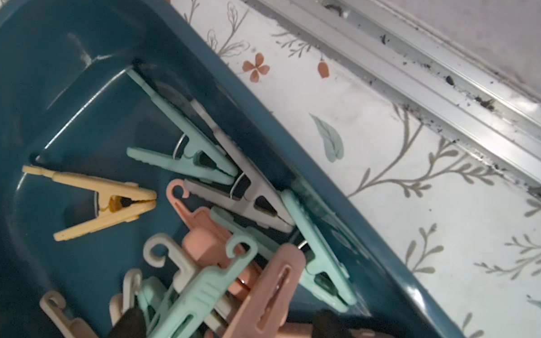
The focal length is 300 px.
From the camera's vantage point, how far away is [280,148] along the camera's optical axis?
10.0 centimetres

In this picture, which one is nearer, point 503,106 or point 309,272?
point 309,272

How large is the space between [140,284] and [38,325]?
61mm

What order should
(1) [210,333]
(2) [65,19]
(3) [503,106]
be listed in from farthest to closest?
(3) [503,106] > (1) [210,333] > (2) [65,19]

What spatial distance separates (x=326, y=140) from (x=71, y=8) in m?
0.129

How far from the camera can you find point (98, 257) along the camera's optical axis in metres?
0.161

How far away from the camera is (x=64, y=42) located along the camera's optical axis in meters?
0.124

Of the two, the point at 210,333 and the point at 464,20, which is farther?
the point at 464,20

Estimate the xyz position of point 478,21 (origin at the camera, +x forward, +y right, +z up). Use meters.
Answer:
(0.188, 0.117, 0.079)

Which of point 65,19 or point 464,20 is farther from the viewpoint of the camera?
point 464,20

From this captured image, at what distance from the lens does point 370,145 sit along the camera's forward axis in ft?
0.540

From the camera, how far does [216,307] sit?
137 mm

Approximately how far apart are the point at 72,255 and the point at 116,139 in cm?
6.7

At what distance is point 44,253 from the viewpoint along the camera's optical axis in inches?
6.31

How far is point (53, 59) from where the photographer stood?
0.127 metres

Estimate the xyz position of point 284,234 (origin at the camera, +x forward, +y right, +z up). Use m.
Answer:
(0.154, 0.006, -0.030)

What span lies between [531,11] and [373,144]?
0.315 ft

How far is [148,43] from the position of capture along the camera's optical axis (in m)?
0.144

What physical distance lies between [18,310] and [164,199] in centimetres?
9.1

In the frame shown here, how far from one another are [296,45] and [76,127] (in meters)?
0.130

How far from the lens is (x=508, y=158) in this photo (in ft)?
0.605

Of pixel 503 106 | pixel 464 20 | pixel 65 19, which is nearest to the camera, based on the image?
pixel 65 19

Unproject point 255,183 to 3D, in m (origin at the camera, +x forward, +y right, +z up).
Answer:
(0.148, -0.008, -0.006)
